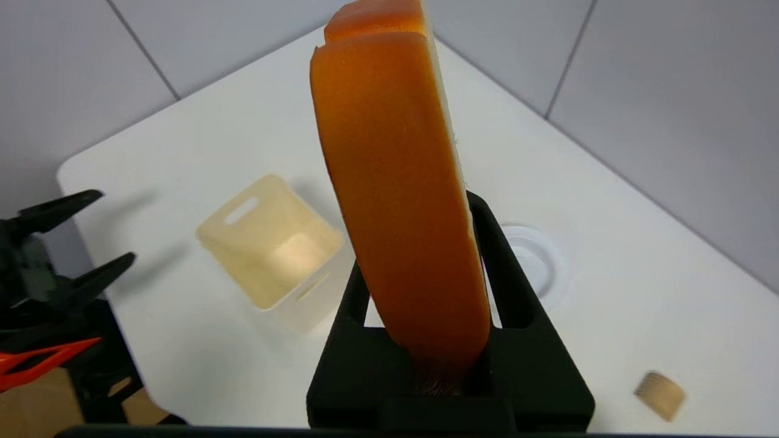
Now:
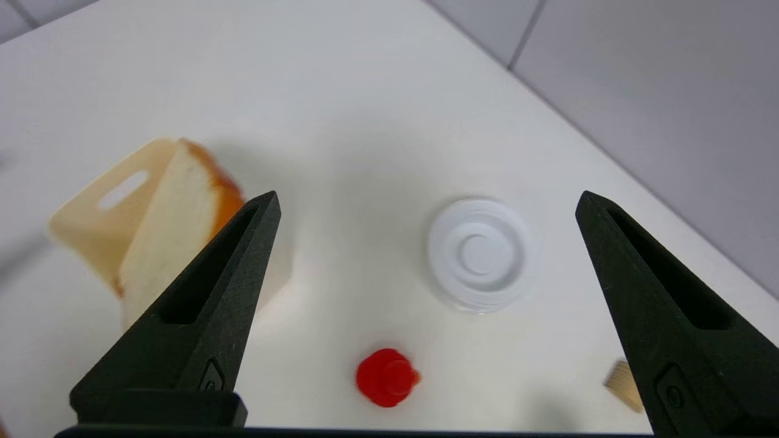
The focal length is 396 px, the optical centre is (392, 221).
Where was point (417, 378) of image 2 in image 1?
hidden
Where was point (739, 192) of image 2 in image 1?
[761, 219]
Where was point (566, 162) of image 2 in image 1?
[598, 196]
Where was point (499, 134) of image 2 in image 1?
[536, 172]
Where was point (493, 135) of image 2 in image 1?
[531, 173]
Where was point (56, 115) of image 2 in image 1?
[187, 163]
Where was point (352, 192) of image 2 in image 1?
hidden
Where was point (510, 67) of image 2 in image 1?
[546, 116]
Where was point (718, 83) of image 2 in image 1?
[723, 123]
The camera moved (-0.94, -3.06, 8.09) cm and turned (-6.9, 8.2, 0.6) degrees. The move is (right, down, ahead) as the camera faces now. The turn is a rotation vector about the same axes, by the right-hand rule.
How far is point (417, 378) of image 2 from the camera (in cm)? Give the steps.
In image 1: hidden, so can't triangulate
Depth by eye ≈ 32.6 cm
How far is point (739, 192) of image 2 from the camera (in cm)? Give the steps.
In image 1: (761, 219)
Lens distortion: small
With the camera's turn undone = (761, 219) rotated by (6.9, -8.2, -0.6) degrees = (669, 171)
Disparity in x = 669 - 739 = -70 px
Pixels from centre = 669 - 392 = 277 px
Depth = (focal length · move right - pixels from centre · move ahead) / disparity = (396 · (-0.94) - 277 · 8.09) / (-70) = (-372.24 - 2240.93) / (-70) = -2613.17 / (-70) = 37.3 cm
